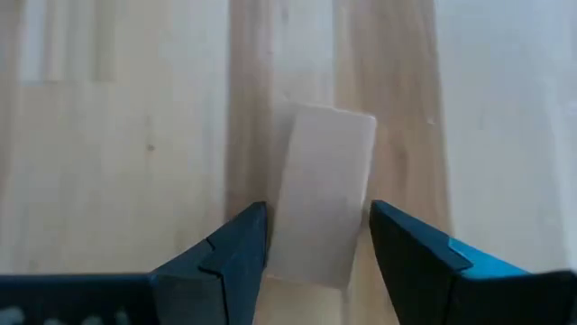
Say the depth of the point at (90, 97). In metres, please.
0.119
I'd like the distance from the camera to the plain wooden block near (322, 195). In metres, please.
0.110
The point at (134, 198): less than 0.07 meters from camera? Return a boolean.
False
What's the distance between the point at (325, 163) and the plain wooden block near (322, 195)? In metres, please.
0.012
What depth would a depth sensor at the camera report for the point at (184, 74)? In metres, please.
0.121
